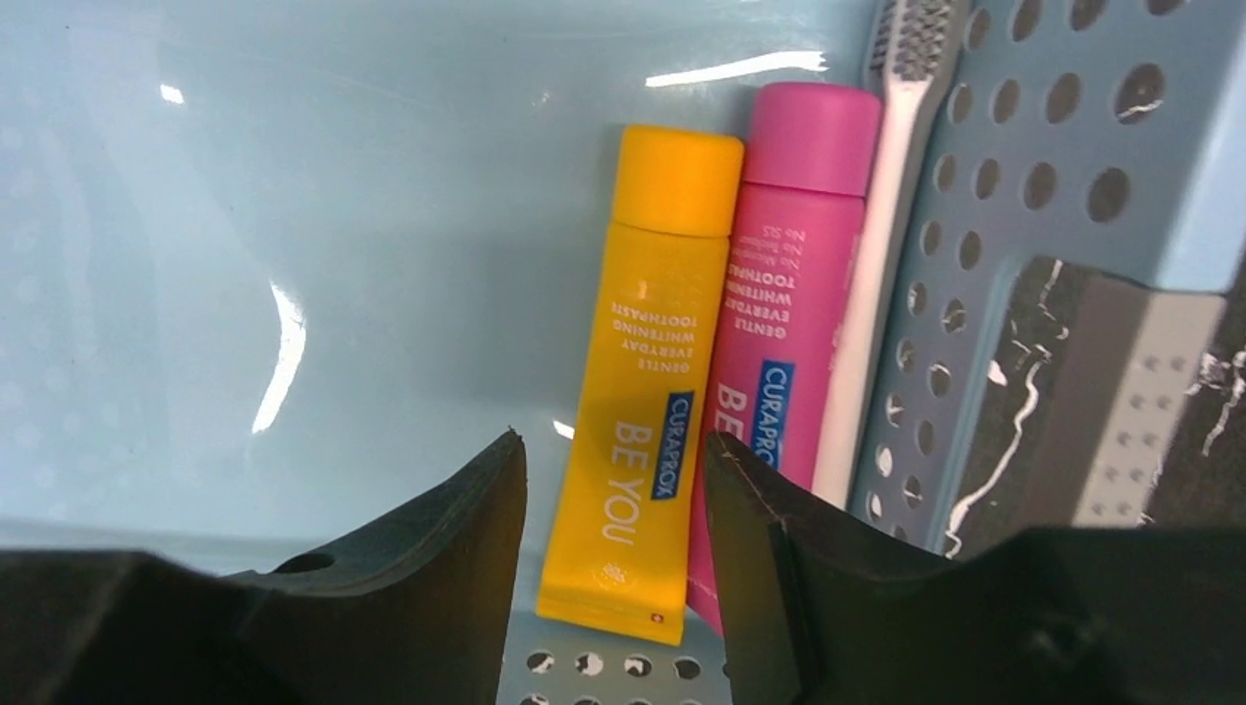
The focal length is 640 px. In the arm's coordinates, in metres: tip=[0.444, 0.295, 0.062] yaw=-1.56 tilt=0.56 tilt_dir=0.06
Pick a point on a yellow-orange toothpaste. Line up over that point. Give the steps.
Yellow-orange toothpaste: at (647, 367)
Spot straight below the gripper: (617, 422)
Gap right in the picture ≈ 0.007 m
Gap up in the picture ≈ 0.015 m
Picture right, in the arm's axes = (cos(yaw), sin(yaw)) = (cos(-1.56), sin(-1.56)) = (0.011, -1.000)
Picture up, in the arm's axes = (-sin(yaw), cos(yaw)) = (1.000, 0.011)
Move = gap right × picture right + gap up × picture up = 0.007 × (0.011, -1.000) + 0.015 × (1.000, 0.011) = (0.015, -0.007) m
Goal = tip + move = (0.444, 0.295) + (0.015, -0.007) = (0.459, 0.288) m
Distance to move = √(0.015² + (-0.007)²) = 0.017 m
Lined up to begin with (within 0.02 m)? 0.017 < 0.02, so yes
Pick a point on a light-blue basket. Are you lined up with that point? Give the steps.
Light-blue basket: at (294, 221)
Spot straight below the gripper: (617, 422)
Gap right in the picture ≈ -0.086 m
Gap up in the picture ≈ 0.047 m
Picture right, in the arm's axes = (cos(yaw), sin(yaw)) = (cos(-1.56), sin(-1.56)) = (0.011, -1.000)
Picture up, in the arm's axes = (-sin(yaw), cos(yaw)) = (1.000, 0.011)
Move = gap right × picture right + gap up × picture up = -0.086 × (0.011, -1.000) + 0.047 × (1.000, 0.011) = (0.046, 0.087) m
Goal = tip + move = (0.444, 0.295) + (0.046, 0.087) = (0.490, 0.382) m
Distance to move = √(0.046² + 0.087²) = 0.098 m
Lined up (within 0.02 m)? 0.098 ≥ 0.02, so no
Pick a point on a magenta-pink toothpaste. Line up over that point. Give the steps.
Magenta-pink toothpaste: at (786, 294)
Spot straight below the gripper: (617, 422)
Gap right in the picture ≈ 0.038 m
Gap up in the picture ≈ 0.033 m
Picture right, in the arm's axes = (cos(yaw), sin(yaw)) = (cos(-1.56), sin(-1.56)) = (0.011, -1.000)
Picture up, in the arm's axes = (-sin(yaw), cos(yaw)) = (1.000, 0.011)
Move = gap right × picture right + gap up × picture up = 0.038 × (0.011, -1.000) + 0.033 × (1.000, 0.011) = (0.033, -0.038) m
Goal = tip + move = (0.444, 0.295) + (0.033, -0.038) = (0.477, 0.257) m
Distance to move = √(0.033² + (-0.038)²) = 0.050 m
Lined up to begin with (within 0.02 m)? 0.050 ≥ 0.02, so no
